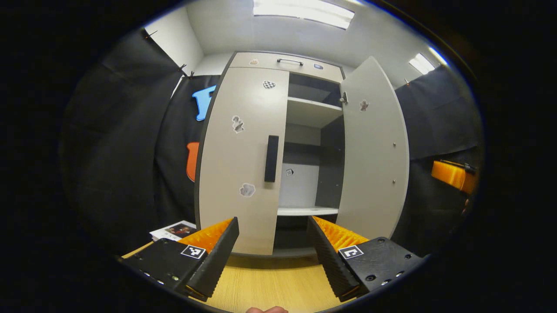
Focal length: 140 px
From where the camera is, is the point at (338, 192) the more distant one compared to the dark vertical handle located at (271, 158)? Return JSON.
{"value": true}
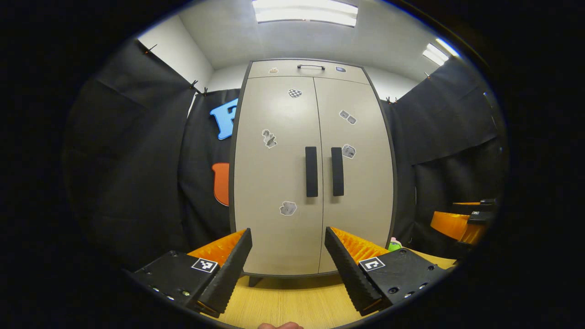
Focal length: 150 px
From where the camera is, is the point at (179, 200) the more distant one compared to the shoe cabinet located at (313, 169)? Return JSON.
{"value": true}
